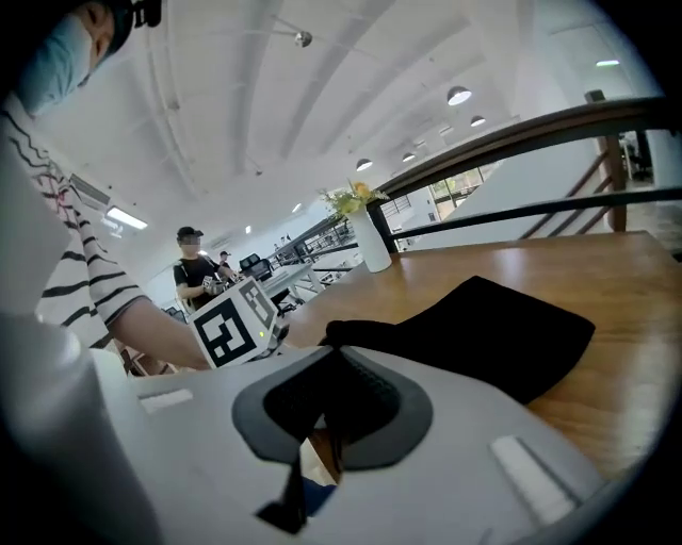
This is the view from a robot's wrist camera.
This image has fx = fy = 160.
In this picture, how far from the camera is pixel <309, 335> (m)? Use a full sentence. The depth at pixel <309, 335> is 0.42 m.
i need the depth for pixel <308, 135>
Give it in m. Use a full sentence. Pixel <308, 135> lies at roughly 3.37 m from the camera.
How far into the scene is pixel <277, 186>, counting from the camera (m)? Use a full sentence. The distance between the lens and pixel <277, 186> is 4.02 m.
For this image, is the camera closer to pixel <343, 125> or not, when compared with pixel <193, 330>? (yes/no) No
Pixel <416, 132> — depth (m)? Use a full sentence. Pixel <416, 132> has a depth from the camera of 3.99 m.
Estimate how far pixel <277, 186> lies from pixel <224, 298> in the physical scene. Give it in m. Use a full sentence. The segment joining pixel <224, 298> and pixel <277, 186> has a length of 4.76 m.
